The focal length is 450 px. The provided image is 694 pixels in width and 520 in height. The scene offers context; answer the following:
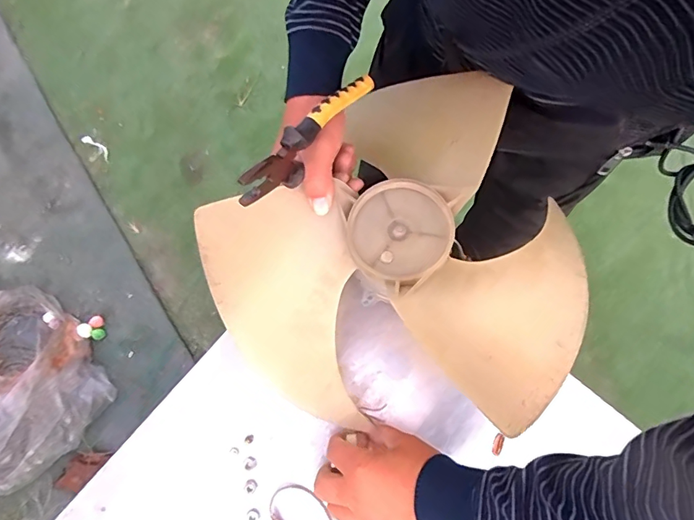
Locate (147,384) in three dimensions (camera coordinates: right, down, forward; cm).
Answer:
(-59.9, 37.3, 136.0)

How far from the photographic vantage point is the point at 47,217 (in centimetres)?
143.9

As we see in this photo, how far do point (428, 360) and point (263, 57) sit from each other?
55.64 inches

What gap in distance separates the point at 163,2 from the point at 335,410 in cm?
174.4

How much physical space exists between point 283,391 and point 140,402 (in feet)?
3.544

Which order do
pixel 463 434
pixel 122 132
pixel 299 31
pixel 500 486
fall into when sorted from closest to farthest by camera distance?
pixel 500 486
pixel 299 31
pixel 463 434
pixel 122 132

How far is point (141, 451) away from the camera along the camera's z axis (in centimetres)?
51.6

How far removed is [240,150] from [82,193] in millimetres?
544

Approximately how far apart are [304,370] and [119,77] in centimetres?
147.0

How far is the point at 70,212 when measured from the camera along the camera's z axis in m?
1.468

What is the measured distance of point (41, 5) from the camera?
1.574 metres

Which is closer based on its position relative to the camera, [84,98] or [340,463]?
[340,463]

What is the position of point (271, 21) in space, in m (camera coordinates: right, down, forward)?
(-0.273, -0.861, 1.615)

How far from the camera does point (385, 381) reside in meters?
0.529

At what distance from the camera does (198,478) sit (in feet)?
1.686

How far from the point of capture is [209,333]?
1493 mm

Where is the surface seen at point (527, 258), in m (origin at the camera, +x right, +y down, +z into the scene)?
(0.184, -0.001, 0.463)

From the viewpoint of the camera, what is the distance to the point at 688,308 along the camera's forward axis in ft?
4.612

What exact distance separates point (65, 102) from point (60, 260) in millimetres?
574

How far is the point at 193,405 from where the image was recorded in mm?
523

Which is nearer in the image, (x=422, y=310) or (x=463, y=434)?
(x=422, y=310)

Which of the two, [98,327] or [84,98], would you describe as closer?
[98,327]

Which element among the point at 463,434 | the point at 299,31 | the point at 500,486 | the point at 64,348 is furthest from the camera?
the point at 64,348
